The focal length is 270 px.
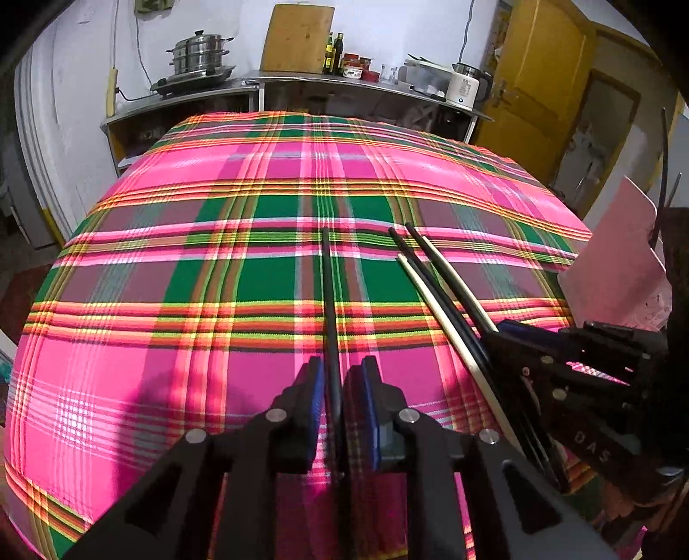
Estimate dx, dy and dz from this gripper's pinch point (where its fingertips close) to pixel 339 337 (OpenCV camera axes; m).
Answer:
(0.000, -0.013, 0.008)

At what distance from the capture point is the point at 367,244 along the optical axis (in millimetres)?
186

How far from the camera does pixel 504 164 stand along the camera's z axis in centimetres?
43.8

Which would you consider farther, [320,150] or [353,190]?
[320,150]

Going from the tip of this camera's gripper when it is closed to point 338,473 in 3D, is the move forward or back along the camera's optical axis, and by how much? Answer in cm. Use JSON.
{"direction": "back", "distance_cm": 3.3}

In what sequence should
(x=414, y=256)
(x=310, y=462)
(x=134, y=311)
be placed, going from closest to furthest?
(x=310, y=462) < (x=134, y=311) < (x=414, y=256)

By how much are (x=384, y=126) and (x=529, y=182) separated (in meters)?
0.32

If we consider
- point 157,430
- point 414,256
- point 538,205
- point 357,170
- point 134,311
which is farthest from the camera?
point 538,205

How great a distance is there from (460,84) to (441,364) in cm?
132.5

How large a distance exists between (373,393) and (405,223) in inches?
6.14

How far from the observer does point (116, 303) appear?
126mm

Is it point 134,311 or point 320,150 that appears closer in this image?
point 134,311

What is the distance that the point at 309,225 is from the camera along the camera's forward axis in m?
0.19

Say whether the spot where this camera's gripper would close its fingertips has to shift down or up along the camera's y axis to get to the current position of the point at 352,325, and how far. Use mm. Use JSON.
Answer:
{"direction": "up", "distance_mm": 19}

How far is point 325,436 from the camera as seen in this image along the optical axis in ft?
0.35

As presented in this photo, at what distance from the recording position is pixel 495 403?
0.401ft

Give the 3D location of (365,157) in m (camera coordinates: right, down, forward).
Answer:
(0.030, -0.163, 0.280)

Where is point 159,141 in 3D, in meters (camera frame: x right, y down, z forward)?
(-0.294, -0.251, 0.301)

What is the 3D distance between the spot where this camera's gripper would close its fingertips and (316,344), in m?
0.02

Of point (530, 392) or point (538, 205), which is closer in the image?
point (530, 392)

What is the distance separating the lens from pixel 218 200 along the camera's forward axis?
19.9 centimetres

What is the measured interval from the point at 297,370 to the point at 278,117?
43.6 centimetres

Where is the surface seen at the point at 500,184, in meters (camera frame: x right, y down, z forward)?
(0.250, -0.175, 0.333)

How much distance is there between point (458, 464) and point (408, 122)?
1.62 m

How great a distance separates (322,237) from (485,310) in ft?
0.41

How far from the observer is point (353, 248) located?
0.18 m

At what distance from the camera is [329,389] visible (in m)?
0.12
